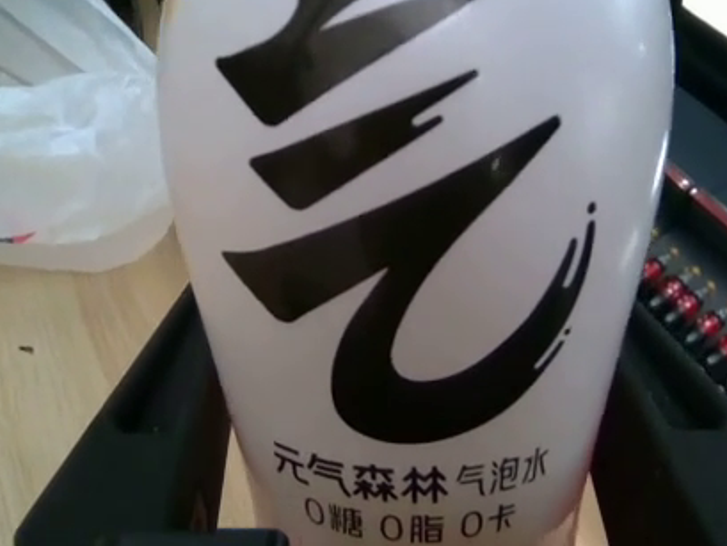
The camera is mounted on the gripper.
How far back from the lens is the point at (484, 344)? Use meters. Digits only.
0.069
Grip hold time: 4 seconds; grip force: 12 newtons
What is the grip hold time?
4 seconds
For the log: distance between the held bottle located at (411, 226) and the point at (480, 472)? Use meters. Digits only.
0.036
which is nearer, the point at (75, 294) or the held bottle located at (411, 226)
held bottle located at (411, 226)
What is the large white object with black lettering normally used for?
Holding a drink
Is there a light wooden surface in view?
Yes, there is
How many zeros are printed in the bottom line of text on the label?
Three
